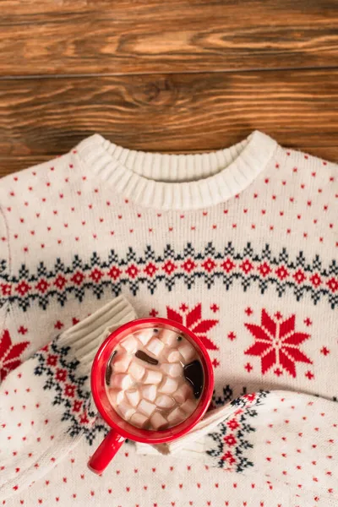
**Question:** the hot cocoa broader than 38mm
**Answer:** yes

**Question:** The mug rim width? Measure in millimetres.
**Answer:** 103mm

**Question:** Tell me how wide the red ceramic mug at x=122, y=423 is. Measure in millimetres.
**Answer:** 98mm

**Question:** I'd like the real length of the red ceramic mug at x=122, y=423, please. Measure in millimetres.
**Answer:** 142mm

